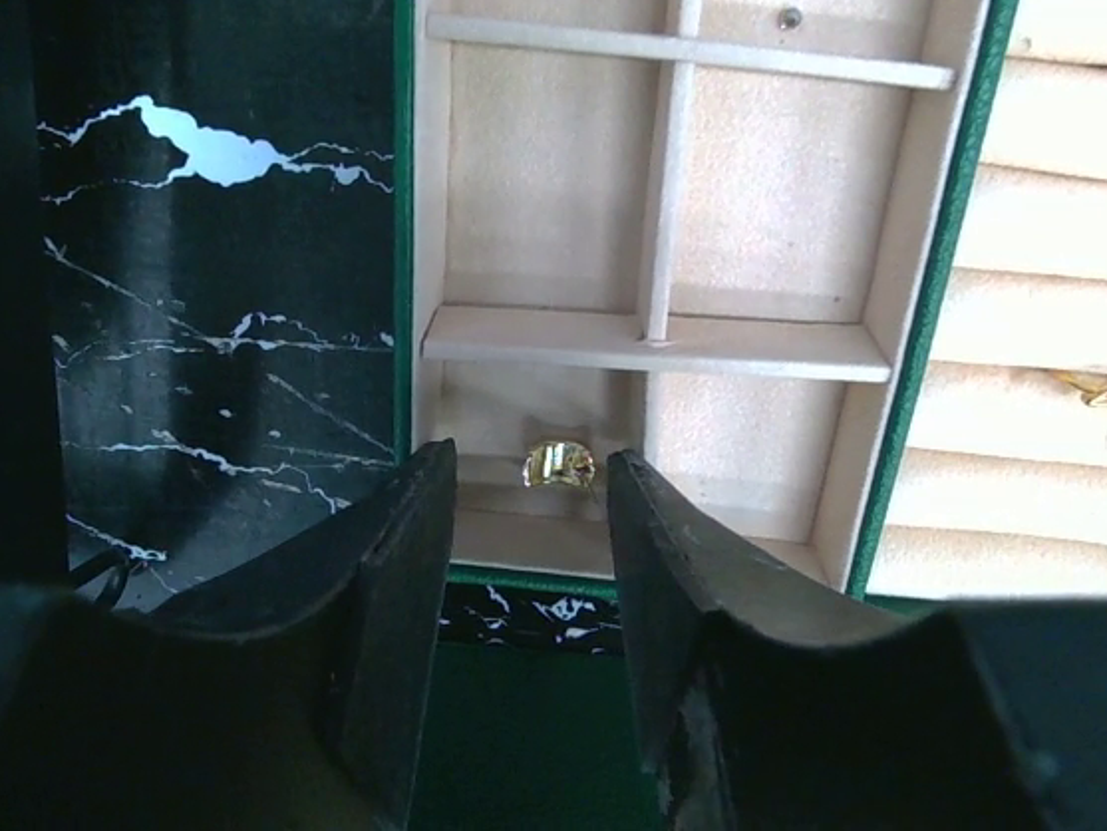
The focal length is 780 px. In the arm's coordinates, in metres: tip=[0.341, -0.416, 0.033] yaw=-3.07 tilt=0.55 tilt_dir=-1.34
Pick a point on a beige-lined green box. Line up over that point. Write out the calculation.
Beige-lined green box: pixel (662, 338)
Where the gripper would land: (528, 449)
Error right in the picture ~ 0.024 m
Error up in the picture ~ 0.025 m
Picture right, in the arm's axes = (cos(yaw), sin(yaw)) = (cos(-3.07), sin(-3.07)) = (-0.997, -0.072)
Picture up, in the arm's axes = (-sin(yaw), cos(yaw)) = (0.072, -0.997)
Move = error right * picture right + error up * picture up = 0.024 * (-0.997, -0.072) + 0.025 * (0.072, -0.997) = (-0.022, -0.027) m
Target = tip + move = (0.341, -0.416) + (-0.022, -0.027) = (0.319, -0.443) m
Distance to move = sqrt((-0.022)**2 + (-0.027)**2) = 0.035 m
Already lined up (within 0.02 m)? 0.035 >= 0.02, so no
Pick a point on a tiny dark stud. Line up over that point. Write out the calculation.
Tiny dark stud: pixel (790, 18)
Where the gripper would land: (528, 449)
Error right in the picture ~ 0.042 m
Error up in the picture ~ 0.079 m
Picture right, in the arm's axes = (cos(yaw), sin(yaw)) = (cos(-3.07), sin(-3.07)) = (-0.997, -0.072)
Picture up, in the arm's axes = (-sin(yaw), cos(yaw)) = (0.072, -0.997)
Move = error right * picture right + error up * picture up = 0.042 * (-0.997, -0.072) + 0.079 * (0.072, -0.997) = (-0.036, -0.082) m
Target = tip + move = (0.341, -0.416) + (-0.036, -0.082) = (0.305, -0.498) m
Distance to move = sqrt((-0.036)**2 + (-0.082)**2) = 0.090 m
Already lined up (within 0.02 m)? 0.090 >= 0.02, so no
